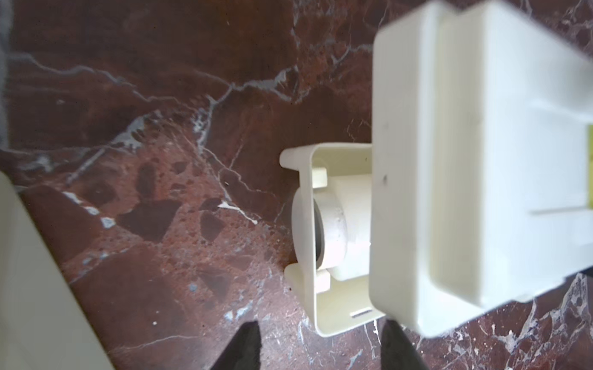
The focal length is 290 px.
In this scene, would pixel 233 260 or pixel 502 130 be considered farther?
pixel 233 260

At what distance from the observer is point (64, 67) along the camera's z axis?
0.155 meters

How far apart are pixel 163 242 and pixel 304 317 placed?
4.23 inches

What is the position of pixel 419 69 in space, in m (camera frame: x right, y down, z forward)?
(0.030, -0.026, 0.066)

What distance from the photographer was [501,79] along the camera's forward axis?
6.2cm

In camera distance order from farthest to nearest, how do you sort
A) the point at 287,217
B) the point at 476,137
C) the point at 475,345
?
the point at 475,345, the point at 287,217, the point at 476,137

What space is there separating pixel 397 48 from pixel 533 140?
0.043m

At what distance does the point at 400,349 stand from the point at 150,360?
0.536 feet

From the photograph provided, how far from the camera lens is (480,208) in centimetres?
6.2

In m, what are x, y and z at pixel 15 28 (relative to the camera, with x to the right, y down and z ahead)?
(-0.135, -0.072, 0.148)

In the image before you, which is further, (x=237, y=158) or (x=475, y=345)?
(x=475, y=345)

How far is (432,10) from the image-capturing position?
66mm

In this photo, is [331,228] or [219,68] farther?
[219,68]

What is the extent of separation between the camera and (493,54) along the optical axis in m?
0.060

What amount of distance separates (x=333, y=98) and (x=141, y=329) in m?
0.183

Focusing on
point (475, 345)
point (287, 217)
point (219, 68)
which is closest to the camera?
point (219, 68)

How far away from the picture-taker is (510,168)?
2.59 inches

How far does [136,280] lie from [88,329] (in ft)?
0.098

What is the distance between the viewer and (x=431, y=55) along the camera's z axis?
0.218 feet

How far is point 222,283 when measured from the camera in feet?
0.625

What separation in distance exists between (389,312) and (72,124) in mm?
175

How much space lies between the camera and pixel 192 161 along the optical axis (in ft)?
0.585

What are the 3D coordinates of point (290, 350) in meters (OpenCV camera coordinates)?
(-0.003, 0.111, 0.210)
